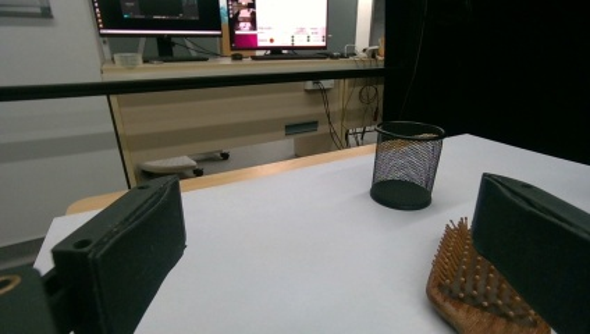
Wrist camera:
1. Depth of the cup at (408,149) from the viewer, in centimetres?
36.6cm
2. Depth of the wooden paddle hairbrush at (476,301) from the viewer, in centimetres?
22.3cm
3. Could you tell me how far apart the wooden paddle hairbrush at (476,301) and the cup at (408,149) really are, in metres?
0.188m
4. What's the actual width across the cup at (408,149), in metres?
0.075m
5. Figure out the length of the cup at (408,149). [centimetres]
12.3cm
